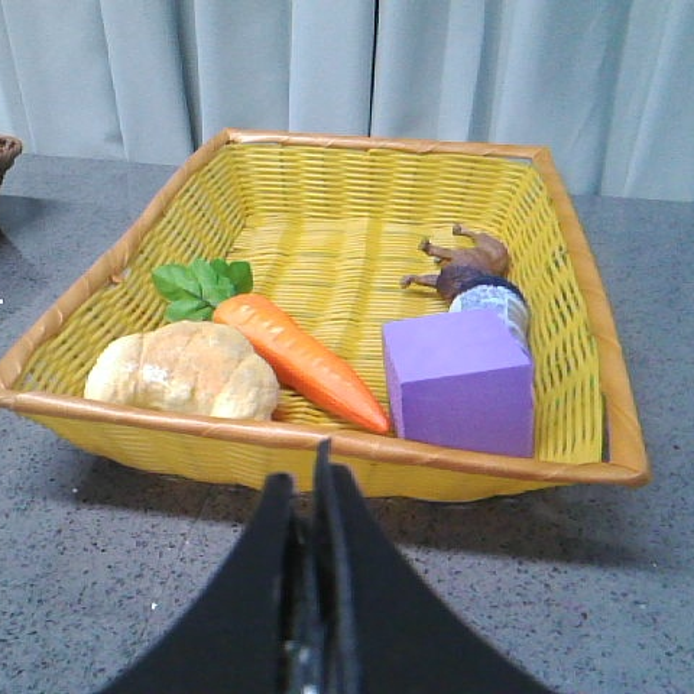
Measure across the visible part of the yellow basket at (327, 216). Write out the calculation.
True size: about 30.0 cm
Edges: (59, 299), (615, 330)
Apparent size = sqrt((615 - 59)^2 + (330 - 299)^2) = 557 px
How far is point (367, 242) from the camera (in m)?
0.597
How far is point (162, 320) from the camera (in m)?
0.467
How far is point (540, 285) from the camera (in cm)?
46.9
